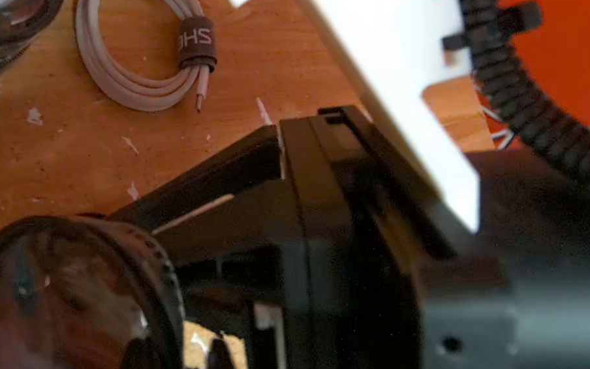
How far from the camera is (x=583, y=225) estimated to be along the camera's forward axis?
0.111 meters

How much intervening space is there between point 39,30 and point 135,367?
10.5 centimetres

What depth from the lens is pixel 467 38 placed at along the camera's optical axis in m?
0.093

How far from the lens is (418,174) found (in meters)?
0.105

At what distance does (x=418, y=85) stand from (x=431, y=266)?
1.26 inches

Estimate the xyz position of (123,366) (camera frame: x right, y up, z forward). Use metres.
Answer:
(-0.032, -0.032, 0.082)

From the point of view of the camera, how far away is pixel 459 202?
99mm

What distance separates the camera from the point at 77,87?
0.543 ft

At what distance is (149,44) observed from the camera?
20.0 cm

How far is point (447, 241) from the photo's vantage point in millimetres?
92

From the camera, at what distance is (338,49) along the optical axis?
0.292 feet

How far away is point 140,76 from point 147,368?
0.146m

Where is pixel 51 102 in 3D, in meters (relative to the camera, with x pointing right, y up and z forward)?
(-0.096, 0.030, 0.156)

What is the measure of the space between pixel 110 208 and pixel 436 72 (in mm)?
132

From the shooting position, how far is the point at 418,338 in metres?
0.085

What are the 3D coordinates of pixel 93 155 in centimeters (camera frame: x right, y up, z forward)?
(-8.3, 1.1, 16.8)

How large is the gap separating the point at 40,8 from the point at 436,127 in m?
0.122
